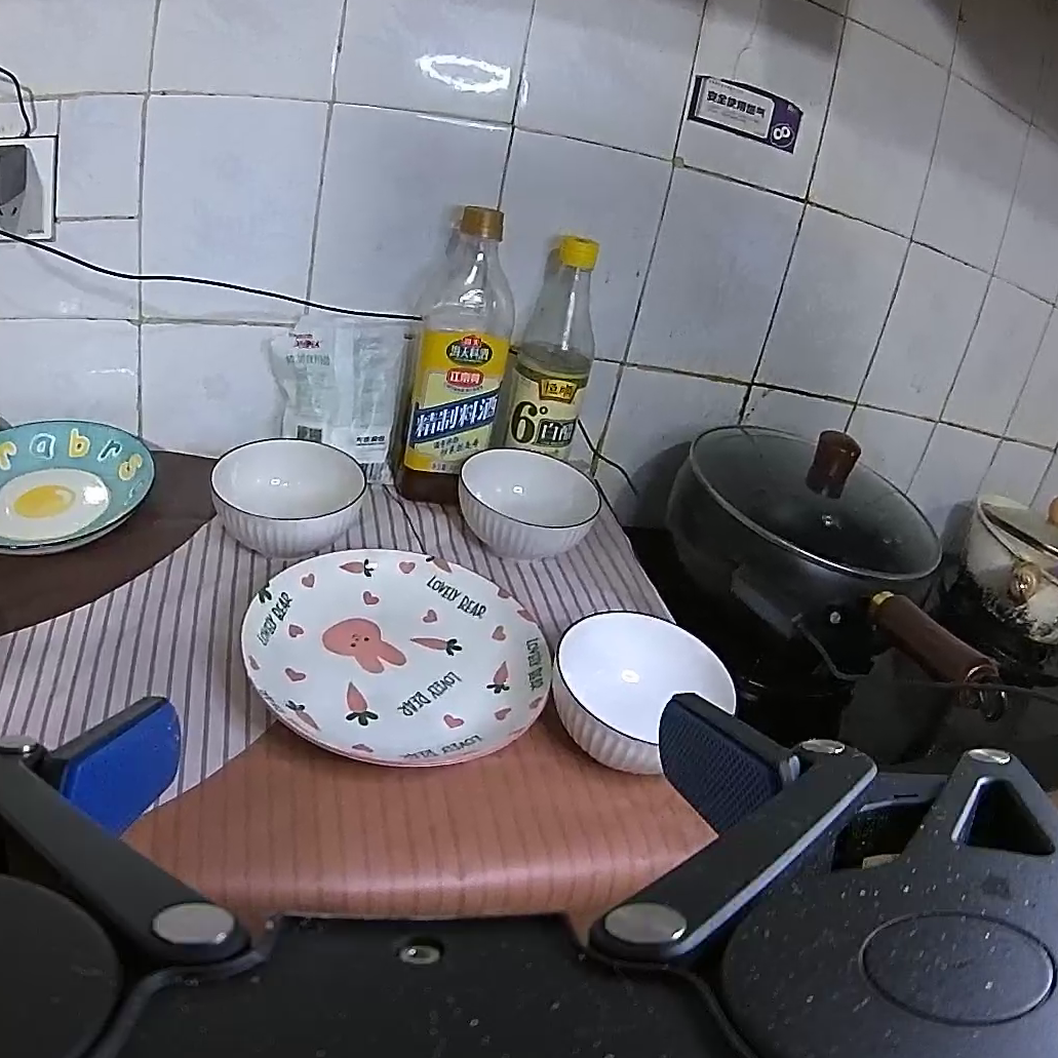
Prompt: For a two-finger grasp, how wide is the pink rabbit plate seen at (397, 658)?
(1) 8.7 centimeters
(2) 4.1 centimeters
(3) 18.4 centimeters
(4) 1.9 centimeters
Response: 3

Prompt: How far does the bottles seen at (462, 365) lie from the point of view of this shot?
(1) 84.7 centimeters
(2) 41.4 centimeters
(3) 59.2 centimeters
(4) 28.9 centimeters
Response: 3

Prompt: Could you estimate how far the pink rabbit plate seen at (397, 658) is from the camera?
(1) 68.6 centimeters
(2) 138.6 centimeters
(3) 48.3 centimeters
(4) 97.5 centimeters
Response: 3

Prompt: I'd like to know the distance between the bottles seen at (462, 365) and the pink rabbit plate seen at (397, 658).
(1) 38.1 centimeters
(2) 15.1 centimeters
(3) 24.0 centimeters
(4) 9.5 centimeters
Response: 3

